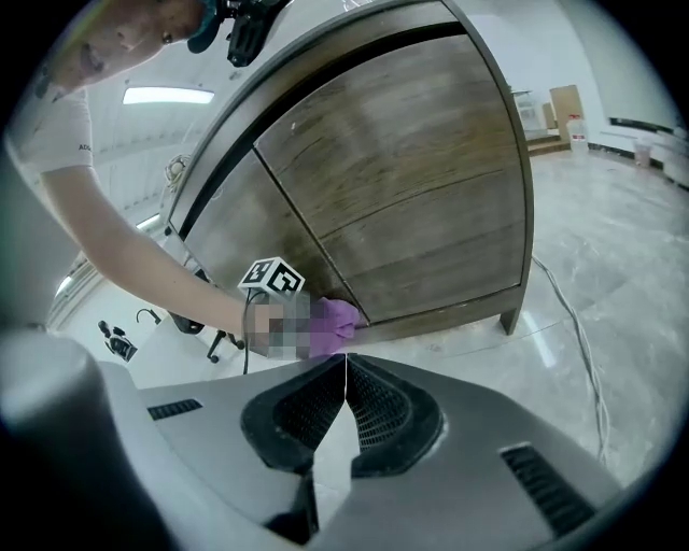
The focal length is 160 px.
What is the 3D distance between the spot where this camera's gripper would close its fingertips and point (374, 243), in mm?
207

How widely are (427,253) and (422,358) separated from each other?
1.225 ft

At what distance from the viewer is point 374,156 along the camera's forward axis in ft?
0.635

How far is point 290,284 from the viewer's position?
0.878 ft

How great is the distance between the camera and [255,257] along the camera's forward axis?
0.340 m

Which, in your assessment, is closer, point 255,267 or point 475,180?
point 475,180

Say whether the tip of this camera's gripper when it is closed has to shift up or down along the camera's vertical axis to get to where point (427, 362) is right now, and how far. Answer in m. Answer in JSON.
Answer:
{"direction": "down", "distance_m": 0.214}

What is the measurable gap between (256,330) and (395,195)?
309 mm

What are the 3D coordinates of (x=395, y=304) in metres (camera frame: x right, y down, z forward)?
(0.108, 0.062, 0.350)

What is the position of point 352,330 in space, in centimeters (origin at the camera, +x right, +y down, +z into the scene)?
(1.4, 12.9, 37.5)

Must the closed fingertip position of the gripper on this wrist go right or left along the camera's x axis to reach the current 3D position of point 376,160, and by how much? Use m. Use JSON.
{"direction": "right", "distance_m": 0.048}

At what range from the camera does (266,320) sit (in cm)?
25.6

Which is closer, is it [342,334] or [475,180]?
[475,180]

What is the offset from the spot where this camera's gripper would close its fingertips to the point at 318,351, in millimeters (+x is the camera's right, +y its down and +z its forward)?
(-58, 119, 245)

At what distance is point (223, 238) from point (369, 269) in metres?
0.338

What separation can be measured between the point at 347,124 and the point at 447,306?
0.381 meters

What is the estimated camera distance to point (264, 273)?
0.244 m

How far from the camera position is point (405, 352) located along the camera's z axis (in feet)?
1.665

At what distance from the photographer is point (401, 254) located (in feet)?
0.908

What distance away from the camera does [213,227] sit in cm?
30.8

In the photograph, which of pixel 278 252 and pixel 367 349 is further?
pixel 367 349

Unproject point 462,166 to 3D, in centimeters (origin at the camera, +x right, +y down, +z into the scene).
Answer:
(16.0, -15.2, 17.3)

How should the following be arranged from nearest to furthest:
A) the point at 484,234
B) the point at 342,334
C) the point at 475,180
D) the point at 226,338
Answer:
the point at 475,180 → the point at 484,234 → the point at 342,334 → the point at 226,338

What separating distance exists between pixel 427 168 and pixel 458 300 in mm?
269

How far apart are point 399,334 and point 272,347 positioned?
0.308 metres

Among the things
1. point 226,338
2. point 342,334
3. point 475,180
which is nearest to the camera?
point 475,180

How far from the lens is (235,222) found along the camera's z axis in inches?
11.48
